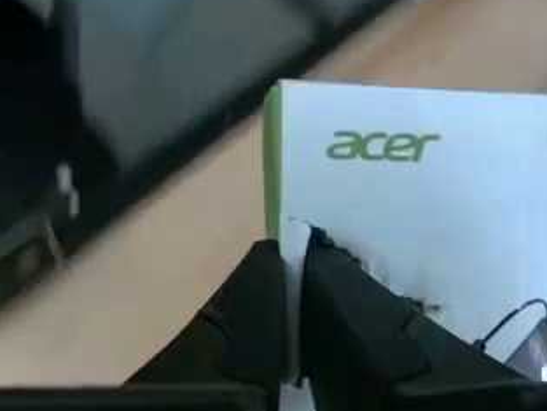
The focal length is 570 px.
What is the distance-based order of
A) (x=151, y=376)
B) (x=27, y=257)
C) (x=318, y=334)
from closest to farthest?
(x=151, y=376) → (x=318, y=334) → (x=27, y=257)

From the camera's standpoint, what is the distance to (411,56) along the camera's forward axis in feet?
1.094

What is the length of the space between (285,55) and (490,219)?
22.9 cm

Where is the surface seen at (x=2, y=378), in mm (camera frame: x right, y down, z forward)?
(-105, 67, 217)

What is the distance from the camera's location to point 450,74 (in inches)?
13.14

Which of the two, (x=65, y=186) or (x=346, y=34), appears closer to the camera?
(x=65, y=186)

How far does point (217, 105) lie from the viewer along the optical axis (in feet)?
0.952

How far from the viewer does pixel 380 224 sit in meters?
0.101

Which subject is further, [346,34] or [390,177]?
[346,34]

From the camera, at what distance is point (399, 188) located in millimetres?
102

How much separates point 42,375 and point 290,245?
0.164m

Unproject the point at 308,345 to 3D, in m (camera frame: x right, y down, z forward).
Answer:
(0.005, 0.022, 0.093)

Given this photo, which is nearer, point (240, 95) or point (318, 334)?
point (318, 334)

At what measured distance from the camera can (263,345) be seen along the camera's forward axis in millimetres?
68

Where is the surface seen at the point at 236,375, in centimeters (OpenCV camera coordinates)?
(-0.4, 1.8, 6.1)

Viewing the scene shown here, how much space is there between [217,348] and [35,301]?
0.623 ft

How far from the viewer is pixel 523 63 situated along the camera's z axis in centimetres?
34.9

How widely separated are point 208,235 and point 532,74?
226mm

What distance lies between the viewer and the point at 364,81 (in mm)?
318

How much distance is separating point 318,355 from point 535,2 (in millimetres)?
371

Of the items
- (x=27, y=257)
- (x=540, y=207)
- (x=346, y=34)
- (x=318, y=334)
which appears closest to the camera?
(x=318, y=334)

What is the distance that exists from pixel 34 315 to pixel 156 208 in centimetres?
6.9

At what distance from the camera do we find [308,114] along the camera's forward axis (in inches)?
3.91
